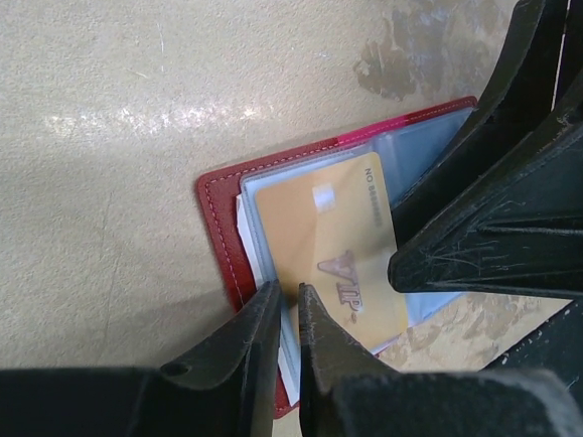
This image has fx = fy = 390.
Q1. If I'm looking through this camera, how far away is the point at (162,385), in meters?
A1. 0.047m

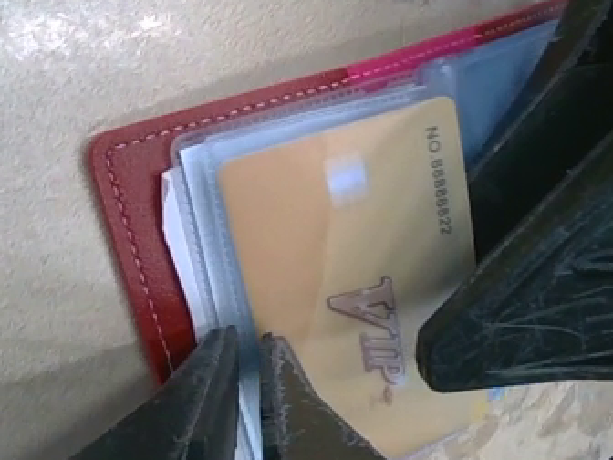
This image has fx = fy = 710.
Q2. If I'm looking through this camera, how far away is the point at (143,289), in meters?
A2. 0.139m

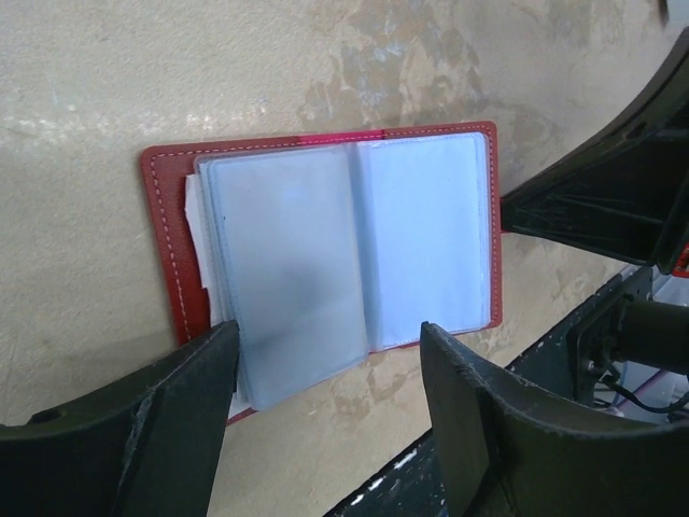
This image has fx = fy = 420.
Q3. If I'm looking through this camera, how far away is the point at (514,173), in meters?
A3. 0.273m

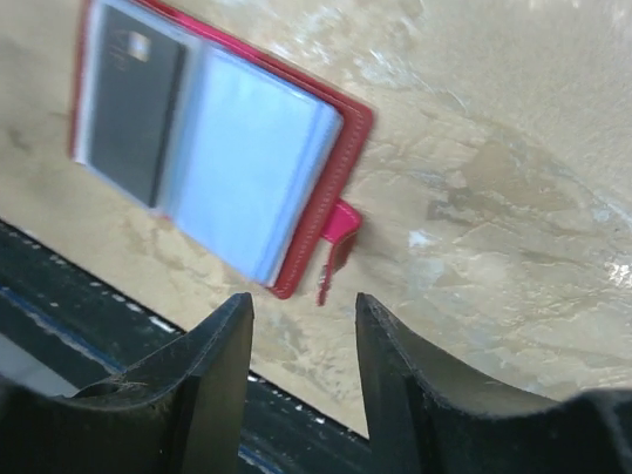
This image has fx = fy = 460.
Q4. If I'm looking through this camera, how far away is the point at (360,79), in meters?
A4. 0.186m

